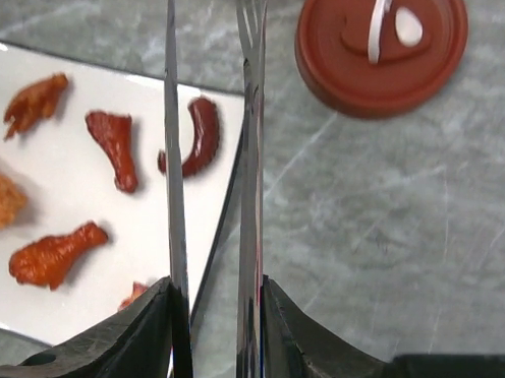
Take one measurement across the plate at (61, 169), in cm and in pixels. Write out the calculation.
Actual span ≈ 21.3 cm
Opposite edges: (23, 336), (102, 66)
Span in the image = sqrt((102 - 23)^2 + (336 - 66)^2) = 281 px
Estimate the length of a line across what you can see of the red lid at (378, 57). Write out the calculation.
Actual span ≈ 10.9 cm
Opposite edges: (296, 57), (460, 57)
Span in the image = 460 - 296 = 164 px
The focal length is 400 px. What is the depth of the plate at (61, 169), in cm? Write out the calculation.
Distance from the camera = focal length * actual span / span in the image = 400 * 21.3 / 281 = 30.3 cm
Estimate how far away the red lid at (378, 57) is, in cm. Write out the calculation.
Distance from the camera = focal length * actual span / span in the image = 400 * 10.9 / 164 = 26.6 cm
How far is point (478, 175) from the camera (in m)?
0.280
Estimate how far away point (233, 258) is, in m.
0.299
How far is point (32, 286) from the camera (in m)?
0.305
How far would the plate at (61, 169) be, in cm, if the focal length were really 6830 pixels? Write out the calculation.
Distance from the camera = focal length * actual span / span in the image = 6830 * 21.3 / 281 = 517.7 cm
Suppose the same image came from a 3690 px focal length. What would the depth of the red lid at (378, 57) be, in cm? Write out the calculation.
Distance from the camera = focal length * actual span / span in the image = 3690 * 10.9 / 164 = 245.2 cm
